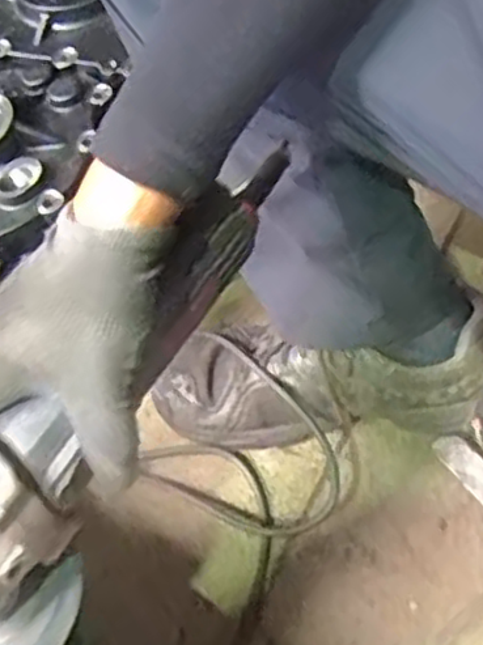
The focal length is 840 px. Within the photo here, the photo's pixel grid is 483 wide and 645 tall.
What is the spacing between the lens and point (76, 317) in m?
0.38

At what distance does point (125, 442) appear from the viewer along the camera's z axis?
0.42 m

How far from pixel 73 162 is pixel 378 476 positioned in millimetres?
354

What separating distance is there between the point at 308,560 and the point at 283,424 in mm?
104

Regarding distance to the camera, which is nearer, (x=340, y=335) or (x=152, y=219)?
(x=152, y=219)

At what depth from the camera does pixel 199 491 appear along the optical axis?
2.300ft

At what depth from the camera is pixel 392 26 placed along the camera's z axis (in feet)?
1.40

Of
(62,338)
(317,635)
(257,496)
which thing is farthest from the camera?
(257,496)

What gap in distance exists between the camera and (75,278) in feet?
1.25

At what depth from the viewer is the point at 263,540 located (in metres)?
0.66

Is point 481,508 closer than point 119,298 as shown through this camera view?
No

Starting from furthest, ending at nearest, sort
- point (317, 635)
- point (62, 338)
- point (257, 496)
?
point (257, 496)
point (317, 635)
point (62, 338)

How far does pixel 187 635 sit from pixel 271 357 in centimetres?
21.0

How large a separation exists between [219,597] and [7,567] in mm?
265

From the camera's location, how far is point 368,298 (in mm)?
620

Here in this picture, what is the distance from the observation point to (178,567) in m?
0.67

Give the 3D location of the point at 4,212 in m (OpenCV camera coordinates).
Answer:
(-0.193, -0.089, 0.663)

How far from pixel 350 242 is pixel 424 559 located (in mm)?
243

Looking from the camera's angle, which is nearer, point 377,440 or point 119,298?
point 119,298

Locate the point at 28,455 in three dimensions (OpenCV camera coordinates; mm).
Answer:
(-105, 65, 417)

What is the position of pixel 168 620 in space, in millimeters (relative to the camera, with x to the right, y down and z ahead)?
(-55, 212, 641)

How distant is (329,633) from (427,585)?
8.1cm

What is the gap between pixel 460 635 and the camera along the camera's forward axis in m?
0.64
